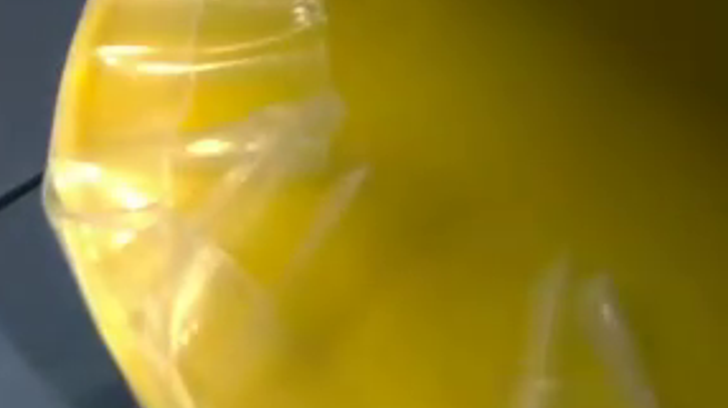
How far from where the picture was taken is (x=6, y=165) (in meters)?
0.33

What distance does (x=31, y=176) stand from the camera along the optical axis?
0.33 metres

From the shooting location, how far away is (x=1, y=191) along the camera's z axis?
31.8 cm

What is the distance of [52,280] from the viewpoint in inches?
11.67

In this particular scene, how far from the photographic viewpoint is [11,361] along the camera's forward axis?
0.902 ft

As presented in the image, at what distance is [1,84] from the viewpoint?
13.85 inches
